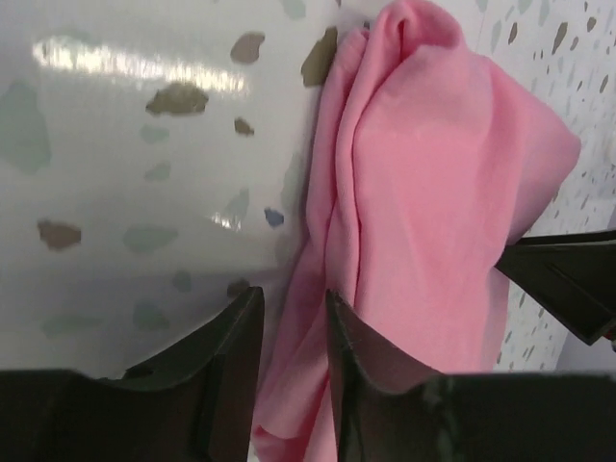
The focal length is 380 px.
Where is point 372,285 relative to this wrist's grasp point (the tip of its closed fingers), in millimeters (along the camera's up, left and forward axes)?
(3, -32, 9)

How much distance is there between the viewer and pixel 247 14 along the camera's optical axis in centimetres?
11.9

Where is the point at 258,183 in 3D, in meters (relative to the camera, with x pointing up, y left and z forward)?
(0.019, 0.021, 0.142)

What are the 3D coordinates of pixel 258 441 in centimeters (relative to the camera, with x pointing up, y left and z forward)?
(-9.6, 2.6, 17.3)

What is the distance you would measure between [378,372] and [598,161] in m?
0.493

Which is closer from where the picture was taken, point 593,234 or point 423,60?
point 423,60

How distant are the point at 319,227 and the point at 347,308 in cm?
4.4

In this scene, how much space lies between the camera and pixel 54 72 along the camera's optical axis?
0.305 ft

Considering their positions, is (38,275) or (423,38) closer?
(38,275)

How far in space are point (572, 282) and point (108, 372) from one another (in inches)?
10.41

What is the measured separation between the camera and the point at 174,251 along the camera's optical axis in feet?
0.421

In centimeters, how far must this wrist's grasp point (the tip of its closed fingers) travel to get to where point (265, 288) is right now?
1.8

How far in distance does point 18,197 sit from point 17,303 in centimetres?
3.0

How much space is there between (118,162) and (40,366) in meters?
0.066

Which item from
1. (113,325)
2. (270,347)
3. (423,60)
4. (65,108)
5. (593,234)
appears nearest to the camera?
(65,108)

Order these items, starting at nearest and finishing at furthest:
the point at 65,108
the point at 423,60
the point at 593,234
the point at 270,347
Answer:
1. the point at 65,108
2. the point at 423,60
3. the point at 270,347
4. the point at 593,234

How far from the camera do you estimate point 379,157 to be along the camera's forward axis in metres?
0.149

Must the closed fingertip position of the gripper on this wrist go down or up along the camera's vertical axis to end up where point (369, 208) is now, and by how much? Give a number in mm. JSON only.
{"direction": "up", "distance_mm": 35}

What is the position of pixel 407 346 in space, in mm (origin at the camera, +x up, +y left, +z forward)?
(-55, -46, 184)

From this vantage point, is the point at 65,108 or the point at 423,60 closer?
the point at 65,108

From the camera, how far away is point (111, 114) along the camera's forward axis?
10.4cm

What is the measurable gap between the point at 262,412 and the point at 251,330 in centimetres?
7.0

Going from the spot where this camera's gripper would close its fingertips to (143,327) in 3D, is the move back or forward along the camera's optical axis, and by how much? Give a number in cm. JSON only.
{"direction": "back", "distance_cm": 1.9}

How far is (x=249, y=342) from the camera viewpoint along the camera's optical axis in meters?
0.109

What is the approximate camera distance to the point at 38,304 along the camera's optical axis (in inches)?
4.18

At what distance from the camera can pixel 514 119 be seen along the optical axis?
0.193 m

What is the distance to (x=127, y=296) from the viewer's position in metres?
0.123
